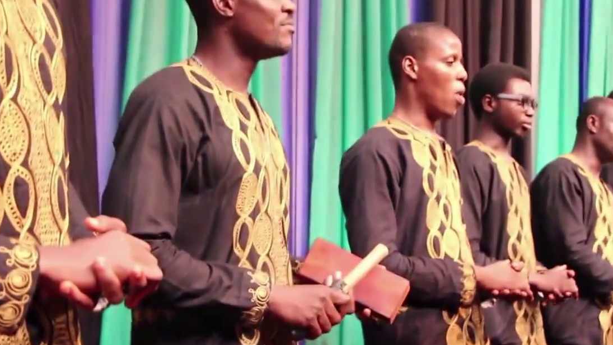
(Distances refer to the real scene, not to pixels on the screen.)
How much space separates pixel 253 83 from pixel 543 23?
3141 mm

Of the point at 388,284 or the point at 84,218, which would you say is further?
the point at 388,284

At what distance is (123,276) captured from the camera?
7.22 ft

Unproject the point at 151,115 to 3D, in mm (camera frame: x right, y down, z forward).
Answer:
(-284, -104, 3551)

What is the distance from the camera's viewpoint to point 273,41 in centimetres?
411

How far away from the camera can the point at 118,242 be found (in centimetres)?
226

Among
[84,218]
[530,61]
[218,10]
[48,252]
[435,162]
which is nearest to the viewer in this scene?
[48,252]

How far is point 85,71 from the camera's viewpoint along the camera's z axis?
5142 millimetres

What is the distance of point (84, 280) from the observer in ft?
7.13

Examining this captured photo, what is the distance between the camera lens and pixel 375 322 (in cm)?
480

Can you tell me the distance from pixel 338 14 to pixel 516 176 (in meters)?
1.18

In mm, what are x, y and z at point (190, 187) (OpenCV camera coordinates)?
(-216, 29, 3597)

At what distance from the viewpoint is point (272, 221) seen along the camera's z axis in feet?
12.1

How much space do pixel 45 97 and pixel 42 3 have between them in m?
0.20

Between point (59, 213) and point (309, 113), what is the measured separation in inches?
181

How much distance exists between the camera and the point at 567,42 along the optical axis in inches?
374

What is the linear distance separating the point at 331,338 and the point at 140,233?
3607mm

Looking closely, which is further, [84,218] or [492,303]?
[492,303]

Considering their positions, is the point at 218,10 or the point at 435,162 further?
the point at 435,162

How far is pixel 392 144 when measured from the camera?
16.7ft

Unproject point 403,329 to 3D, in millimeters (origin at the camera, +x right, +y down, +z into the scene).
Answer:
(240, 390, 4811)

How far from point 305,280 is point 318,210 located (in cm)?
313

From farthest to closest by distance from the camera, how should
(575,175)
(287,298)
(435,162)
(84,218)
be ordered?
(575,175)
(435,162)
(287,298)
(84,218)
